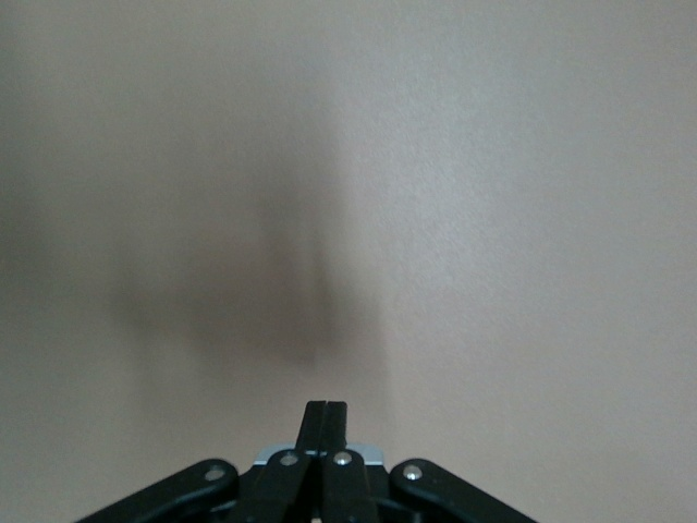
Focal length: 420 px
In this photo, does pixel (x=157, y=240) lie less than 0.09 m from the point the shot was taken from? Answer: no
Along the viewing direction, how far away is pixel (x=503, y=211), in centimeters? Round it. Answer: 19 cm
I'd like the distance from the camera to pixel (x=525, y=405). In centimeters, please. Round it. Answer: 21 cm
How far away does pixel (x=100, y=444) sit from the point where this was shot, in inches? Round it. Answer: 8 in
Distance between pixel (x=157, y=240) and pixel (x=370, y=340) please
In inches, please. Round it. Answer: 4 in
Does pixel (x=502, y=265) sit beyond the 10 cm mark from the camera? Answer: yes
